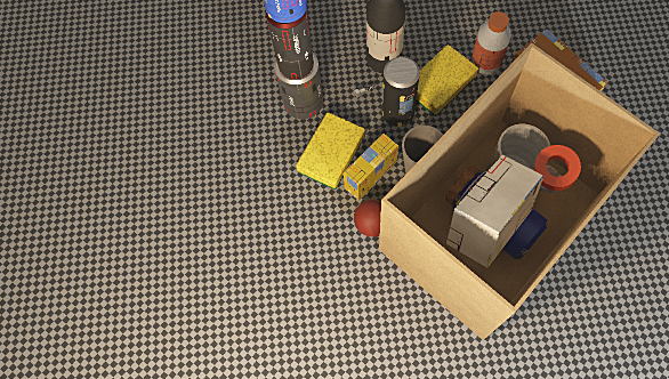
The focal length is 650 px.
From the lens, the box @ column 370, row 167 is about 38 inches away.
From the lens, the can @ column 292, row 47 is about 34 inches away.
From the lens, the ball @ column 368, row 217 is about 37 inches away.
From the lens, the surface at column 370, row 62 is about 43 inches away.
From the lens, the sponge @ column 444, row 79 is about 41 inches away.
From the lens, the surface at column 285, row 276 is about 38 inches away.
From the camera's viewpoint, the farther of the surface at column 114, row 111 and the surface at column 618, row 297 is the surface at column 114, row 111.
